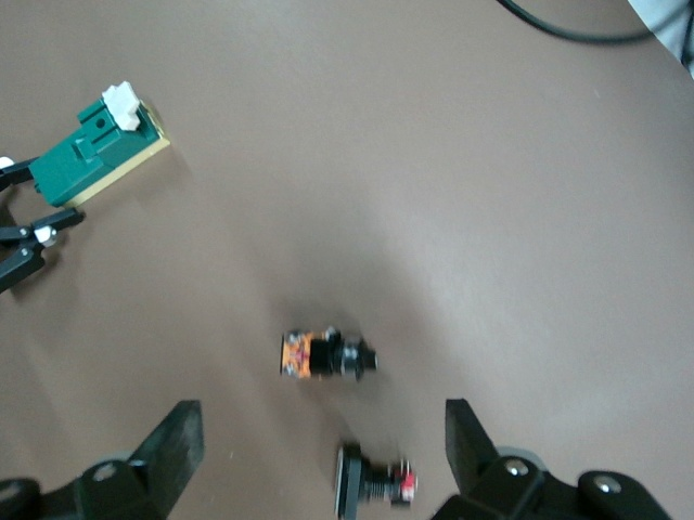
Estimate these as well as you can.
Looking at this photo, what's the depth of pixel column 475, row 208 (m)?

0.355

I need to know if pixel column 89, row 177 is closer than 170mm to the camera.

no

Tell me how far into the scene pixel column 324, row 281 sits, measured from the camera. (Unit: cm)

36.9

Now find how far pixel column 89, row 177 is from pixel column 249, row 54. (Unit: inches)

7.3

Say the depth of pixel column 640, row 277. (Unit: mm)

335

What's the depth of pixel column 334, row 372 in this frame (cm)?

33.9

